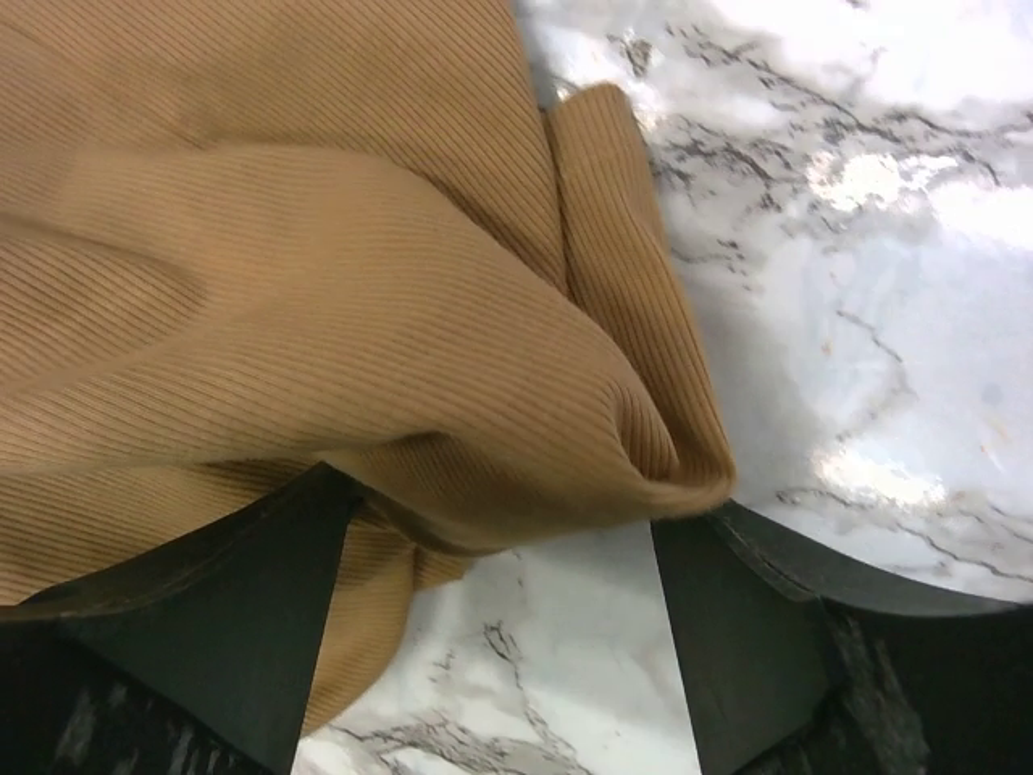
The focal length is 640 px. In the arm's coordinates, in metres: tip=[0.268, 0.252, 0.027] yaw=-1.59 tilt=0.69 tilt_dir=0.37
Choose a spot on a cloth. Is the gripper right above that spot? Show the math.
Cloth: pixel (307, 234)
Going straight down, the gripper lands at: (495, 474)
Offset right in the image ≈ -0.023 m
Offset up in the image ≈ 0.055 m
Image right, in the arm's axes = (cos(yaw), sin(yaw)) = (cos(-1.59), sin(-1.59)) = (-0.019, -1.000)
Image up, in the arm's axes = (-sin(yaw), cos(yaw)) = (1.000, -0.019)
Move = offset right * image right + offset up * image up = -0.023 * (-0.019, -1.000) + 0.055 * (1.000, -0.019) = (0.055, 0.022) m
New position = tip + move = (0.268, 0.252) + (0.055, 0.022) = (0.323, 0.274) m
Length of the move = sqrt(0.055^2 + 0.022^2) = 0.059 m
Lined up (within 0.02 m)? 0.059 >= 0.02, so no
